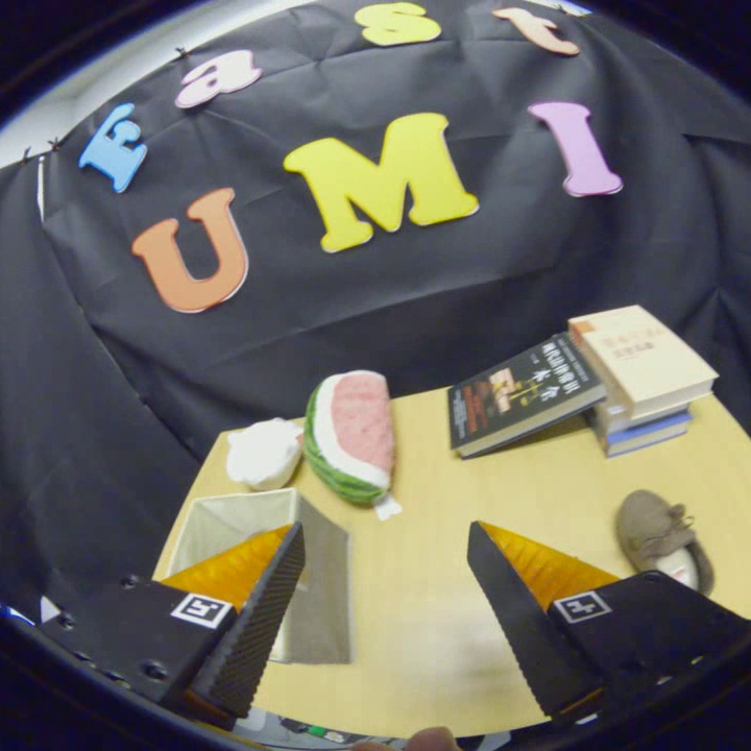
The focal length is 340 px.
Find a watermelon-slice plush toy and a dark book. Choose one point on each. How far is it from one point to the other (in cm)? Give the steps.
Watermelon-slice plush toy: pixel (350, 426), depth ≈ 52.8 cm
Dark book: pixel (540, 387), depth ≈ 51.4 cm
Gap in the image plane ≈ 31.5 cm
Depth gap = 52.8 - 51.4 = 1.4 cm
Straight-line distance = √(gap in the image plane² + depth gap²) = √(31.5² + 1.4²) = 31.5 cm
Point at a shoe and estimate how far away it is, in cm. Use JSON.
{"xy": [657, 533], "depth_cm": 26.2}
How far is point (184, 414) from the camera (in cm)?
94.9
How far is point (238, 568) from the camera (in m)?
0.093
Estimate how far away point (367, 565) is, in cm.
42.2
